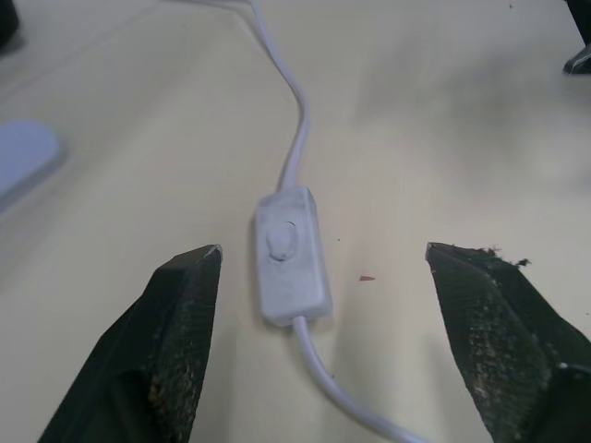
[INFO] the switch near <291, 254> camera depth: 0.154 meters.
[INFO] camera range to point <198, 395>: 0.078 meters.
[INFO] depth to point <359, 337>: 0.147 meters.
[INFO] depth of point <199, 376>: 0.080 meters.
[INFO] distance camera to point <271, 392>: 0.131 meters.
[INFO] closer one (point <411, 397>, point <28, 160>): Point <411, 397>.
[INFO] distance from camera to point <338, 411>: 0.129 meters.
